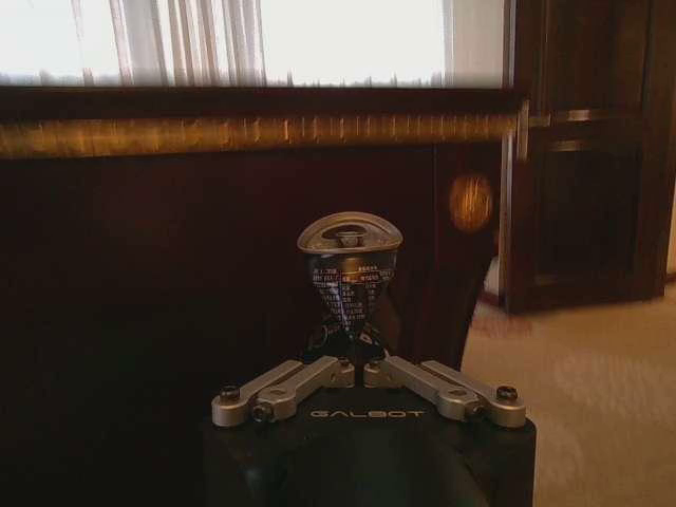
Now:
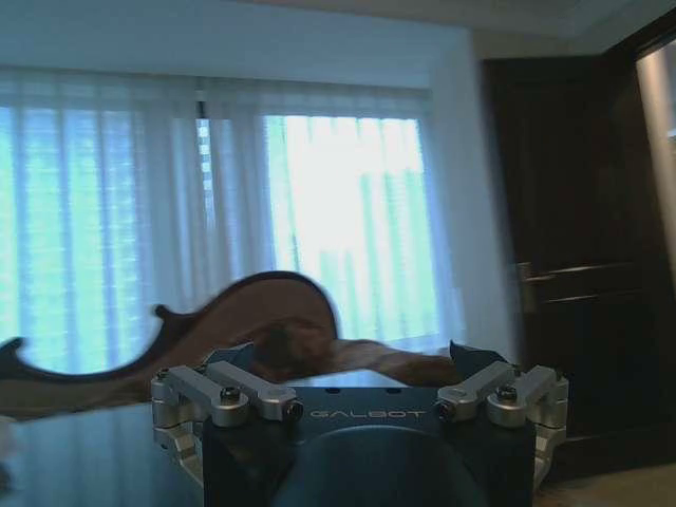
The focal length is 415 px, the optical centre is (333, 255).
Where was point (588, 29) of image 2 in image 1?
out of view
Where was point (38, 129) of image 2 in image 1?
out of view
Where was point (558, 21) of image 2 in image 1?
out of view
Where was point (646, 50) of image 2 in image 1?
out of view
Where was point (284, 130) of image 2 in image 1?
out of view
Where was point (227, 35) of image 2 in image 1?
out of view
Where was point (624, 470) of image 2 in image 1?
[586, 311]
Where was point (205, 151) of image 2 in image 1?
out of view
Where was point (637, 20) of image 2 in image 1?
out of view
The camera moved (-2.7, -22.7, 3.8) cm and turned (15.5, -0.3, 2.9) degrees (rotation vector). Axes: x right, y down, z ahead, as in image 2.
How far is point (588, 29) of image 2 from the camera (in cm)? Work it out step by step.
Same point in image 1: out of view, so can't triangulate
Depth by eye ≈ 226.6 cm
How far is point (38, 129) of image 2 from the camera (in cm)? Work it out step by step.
Same point in image 1: out of view, so can't triangulate
Depth by eye ≈ 228.6 cm
